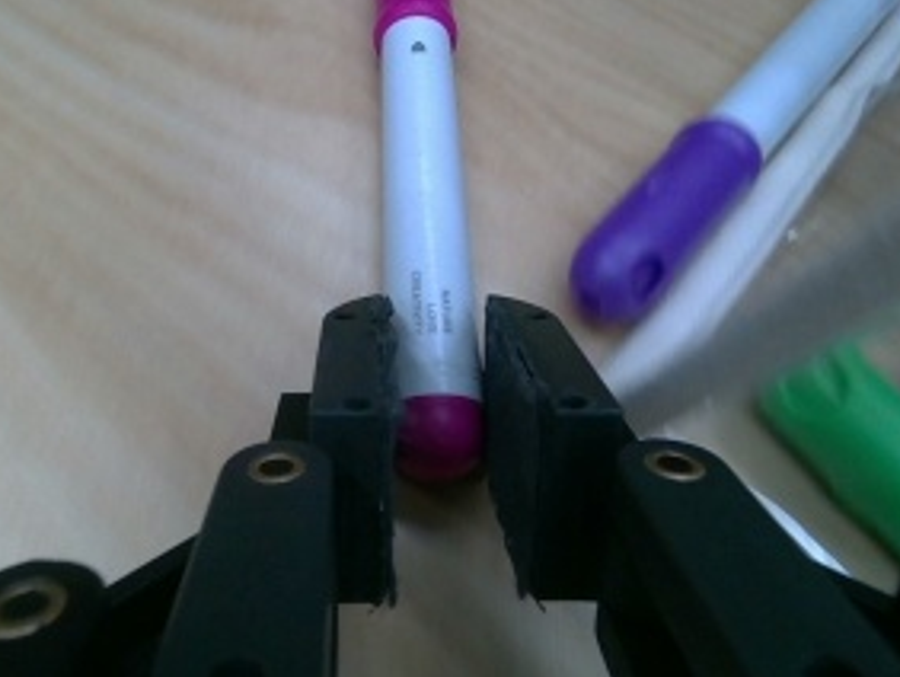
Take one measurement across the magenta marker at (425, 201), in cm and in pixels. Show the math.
Physical span ≈ 1.2 cm
Edges: (383, 204), (460, 199)
Span in pixels = √((460 − 383)² + (204 − 199)²) = 77 px
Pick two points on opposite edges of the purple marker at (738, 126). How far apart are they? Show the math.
Physical span ≈ 1.4 cm
Edges: (716, 106), (771, 155)
Span in pixels = √((771 − 716)² + (155 − 106)²) = 74 px
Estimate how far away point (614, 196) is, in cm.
13.9
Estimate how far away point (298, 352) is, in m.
0.117
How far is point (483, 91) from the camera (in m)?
0.151
